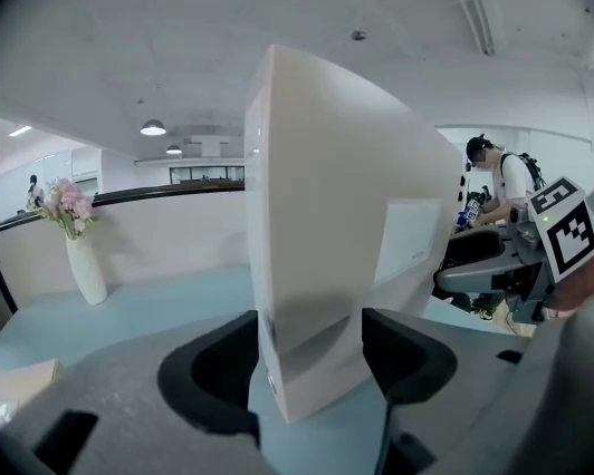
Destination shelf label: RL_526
- If I'm looking through this camera, how far away is the point at [217, 107]?
- About 3692 millimetres
- how far away is the point at [310, 299] from the camera in this shot
- About 79 millimetres
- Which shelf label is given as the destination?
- RL_526
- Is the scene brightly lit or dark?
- Brightly lit
- How far is the box near [333, 235] from me, looking through this camera?
- About 74 millimetres
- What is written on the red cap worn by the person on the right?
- The cap is black, not red
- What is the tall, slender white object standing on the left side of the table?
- A vase
